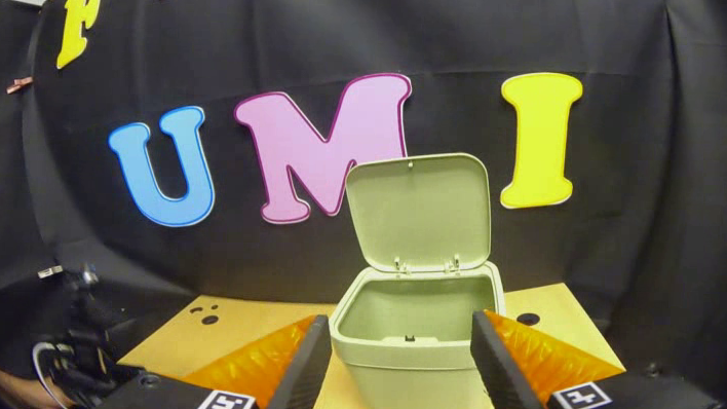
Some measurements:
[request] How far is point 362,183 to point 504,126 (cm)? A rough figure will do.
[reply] 30 cm
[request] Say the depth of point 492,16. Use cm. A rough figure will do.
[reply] 46 cm
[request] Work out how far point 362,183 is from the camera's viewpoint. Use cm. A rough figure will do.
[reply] 44 cm
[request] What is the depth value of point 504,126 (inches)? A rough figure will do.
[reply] 21 in
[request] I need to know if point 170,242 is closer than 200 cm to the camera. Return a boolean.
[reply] True
